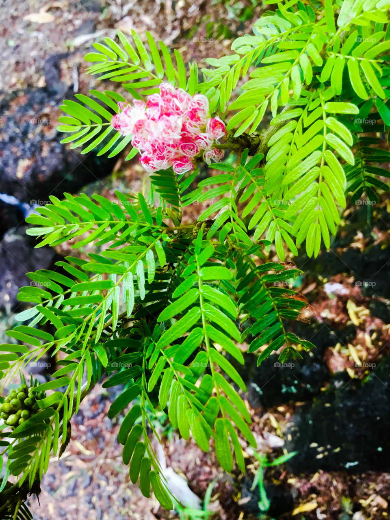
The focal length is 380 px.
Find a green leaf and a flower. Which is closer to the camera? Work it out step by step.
Green leaf: pixel (223, 445), depth ≈ 9.8 cm
Flower: pixel (172, 129), depth ≈ 13.6 cm
Depths: 9.8 < 13.6
Closer: green leaf
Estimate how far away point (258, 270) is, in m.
0.140
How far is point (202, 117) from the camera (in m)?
0.137
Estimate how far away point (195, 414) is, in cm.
10.4
